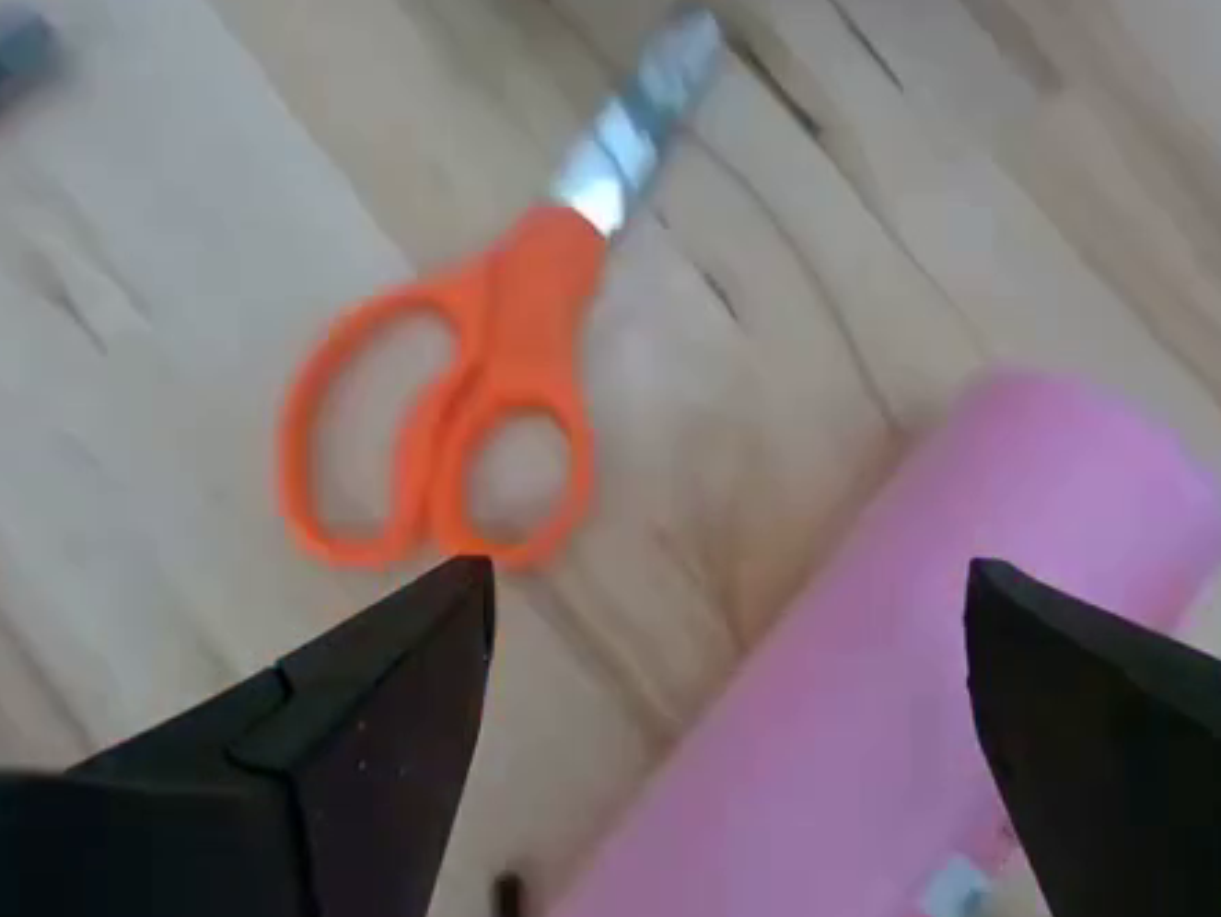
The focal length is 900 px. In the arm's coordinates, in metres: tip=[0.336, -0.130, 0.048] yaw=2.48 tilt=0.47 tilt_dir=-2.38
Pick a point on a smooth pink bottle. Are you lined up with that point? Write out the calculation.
Smooth pink bottle: at (813, 827)
Spot straight below the gripper: (668, 573)
Offset right in the image ≈ 0.018 m
Offset up in the image ≈ -0.036 m
Image right, in the arm's axes = (cos(yaw), sin(yaw)) = (cos(2.48), sin(2.48)) = (-0.789, 0.614)
Image up, in the arm's axes = (-sin(yaw), cos(yaw)) = (-0.614, -0.789)
Move = offset right × image right + offset up × image up = 0.018 × (-0.789, 0.614) + (-0.036) × (-0.614, -0.789) = (0.008, 0.039) m
Goal = tip + move = (0.336, -0.130) + (0.008, 0.039) = (0.344, -0.091) m
Length of the move = √(0.008² + 0.039²) = 0.040 m
Lined up (within 0.02 m)? 0.040 ≥ 0.02, so no
